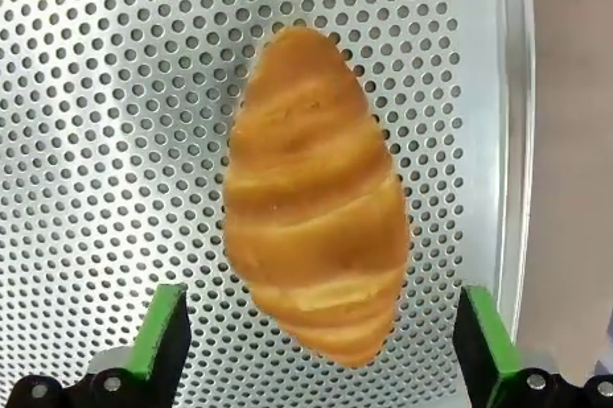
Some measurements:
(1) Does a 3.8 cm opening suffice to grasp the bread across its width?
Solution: No
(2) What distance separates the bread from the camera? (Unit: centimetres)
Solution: 15.4 cm
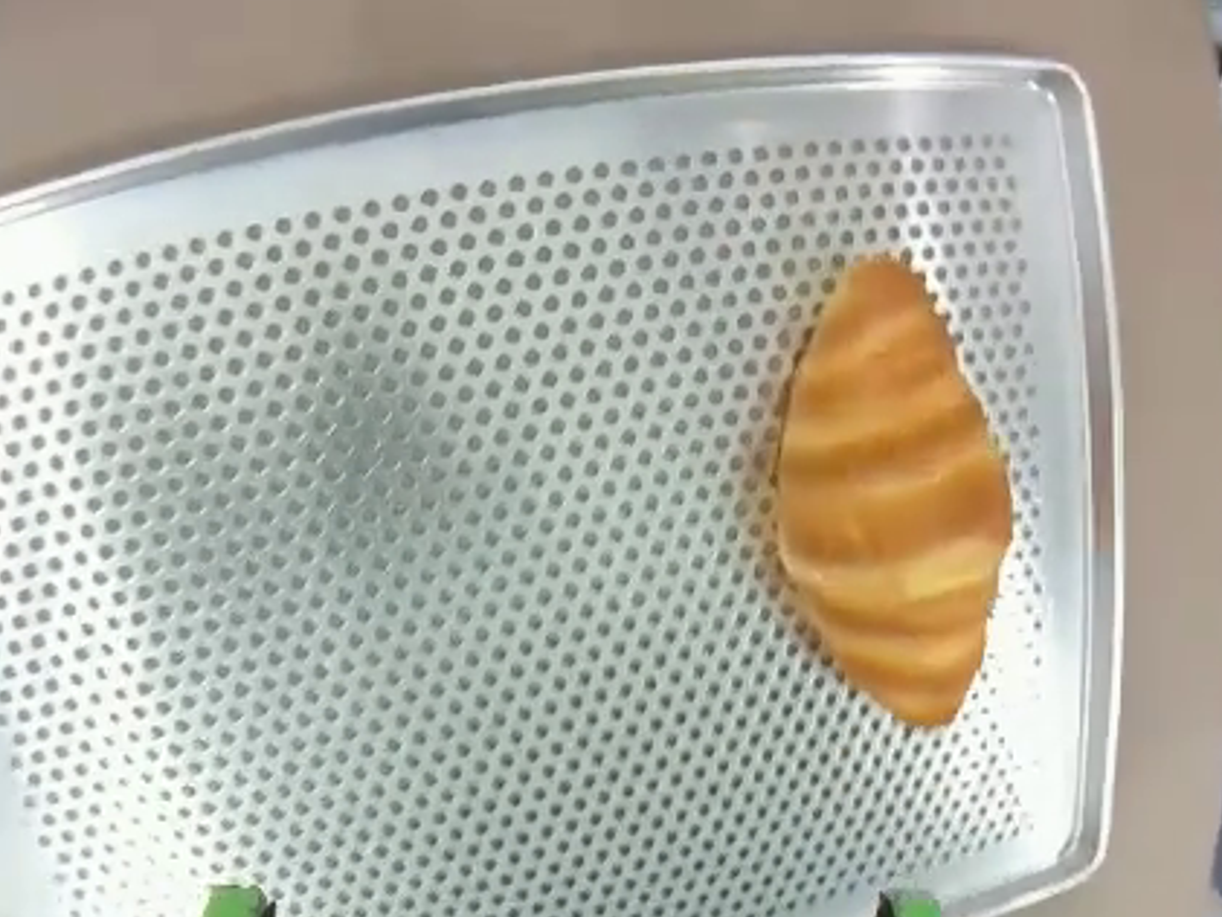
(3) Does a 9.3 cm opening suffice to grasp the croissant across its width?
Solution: Yes
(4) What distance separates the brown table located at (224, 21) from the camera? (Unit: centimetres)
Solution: 24.8 cm
